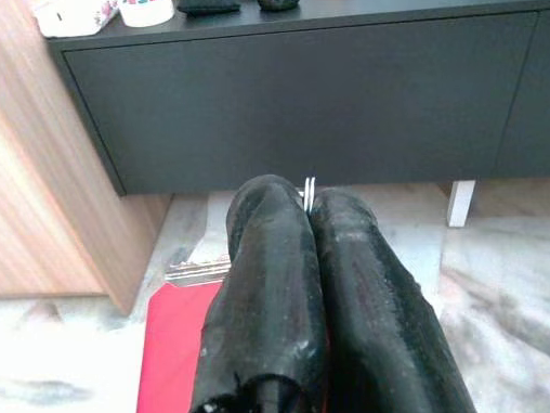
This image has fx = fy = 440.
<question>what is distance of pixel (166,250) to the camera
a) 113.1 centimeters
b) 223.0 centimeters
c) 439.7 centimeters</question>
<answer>a</answer>
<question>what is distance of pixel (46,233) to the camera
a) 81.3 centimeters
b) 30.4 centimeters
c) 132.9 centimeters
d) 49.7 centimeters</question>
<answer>a</answer>
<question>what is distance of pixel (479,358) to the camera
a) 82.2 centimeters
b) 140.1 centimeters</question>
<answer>a</answer>
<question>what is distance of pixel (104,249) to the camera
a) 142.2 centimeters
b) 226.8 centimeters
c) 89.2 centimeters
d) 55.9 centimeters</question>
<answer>c</answer>
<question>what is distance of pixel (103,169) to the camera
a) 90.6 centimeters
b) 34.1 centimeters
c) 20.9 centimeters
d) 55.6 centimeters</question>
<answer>a</answer>
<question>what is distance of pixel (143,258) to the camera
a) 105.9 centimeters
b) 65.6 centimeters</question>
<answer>a</answer>
